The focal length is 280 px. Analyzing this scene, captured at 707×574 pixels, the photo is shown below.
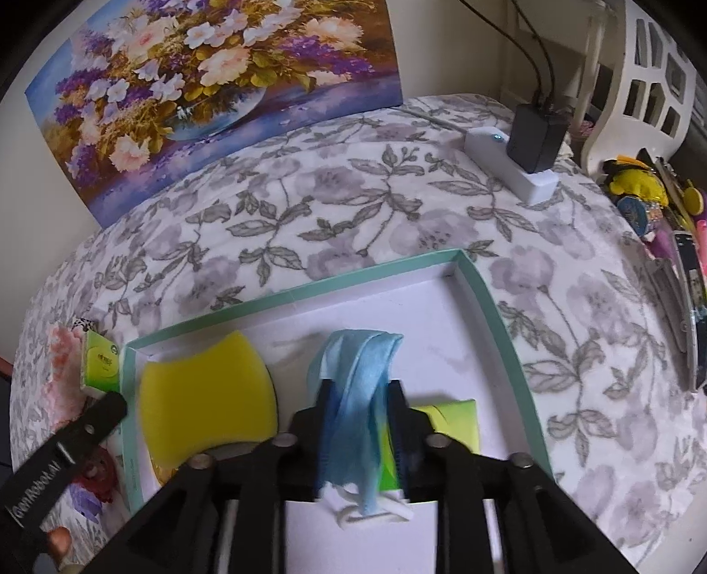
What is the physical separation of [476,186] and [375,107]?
231mm

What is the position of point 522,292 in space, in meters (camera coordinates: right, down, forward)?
(0.132, 0.001, 0.189)

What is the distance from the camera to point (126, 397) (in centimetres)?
16.2

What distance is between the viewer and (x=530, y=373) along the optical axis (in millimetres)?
157

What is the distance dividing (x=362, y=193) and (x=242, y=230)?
0.417ft

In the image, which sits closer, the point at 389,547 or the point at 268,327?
the point at 389,547

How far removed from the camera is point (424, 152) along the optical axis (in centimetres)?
28.8

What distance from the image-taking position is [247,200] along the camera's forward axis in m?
0.293

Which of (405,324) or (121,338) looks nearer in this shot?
(405,324)

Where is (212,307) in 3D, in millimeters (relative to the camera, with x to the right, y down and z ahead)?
(-125, 16, 224)

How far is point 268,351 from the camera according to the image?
19.2 centimetres

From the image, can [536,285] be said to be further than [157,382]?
Yes

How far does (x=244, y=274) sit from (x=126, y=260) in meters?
0.230

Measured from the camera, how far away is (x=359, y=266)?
0.731ft

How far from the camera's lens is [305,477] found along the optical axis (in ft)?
0.206

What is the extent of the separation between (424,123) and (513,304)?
0.284 metres

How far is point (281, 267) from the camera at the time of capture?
23.4cm

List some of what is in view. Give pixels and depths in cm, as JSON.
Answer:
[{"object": "green packet", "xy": [452, 418], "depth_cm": 13.0}]
